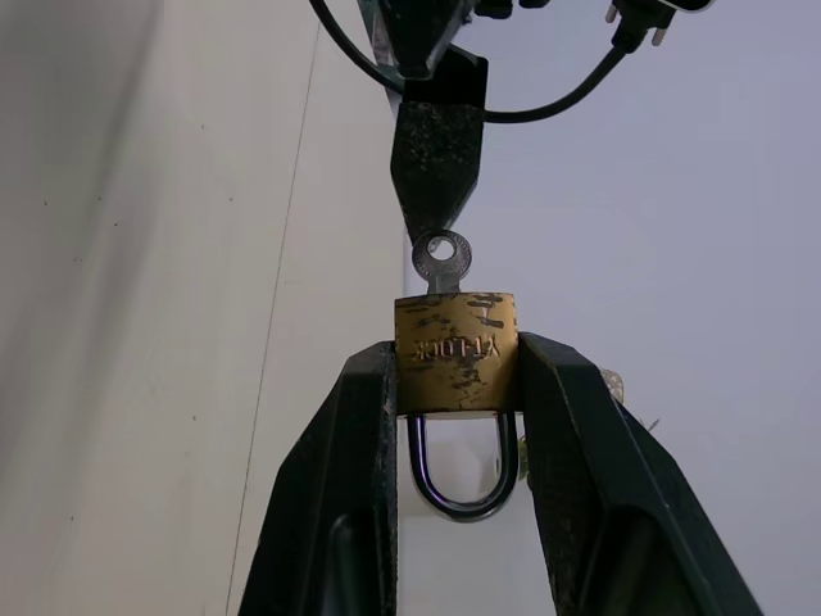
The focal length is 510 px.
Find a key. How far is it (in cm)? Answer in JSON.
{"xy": [441, 263], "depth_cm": 11.6}
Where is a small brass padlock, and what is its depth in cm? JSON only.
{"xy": [454, 352], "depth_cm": 9.4}
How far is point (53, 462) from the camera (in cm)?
18.0
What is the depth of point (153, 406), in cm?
23.1
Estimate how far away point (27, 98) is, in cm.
18.6
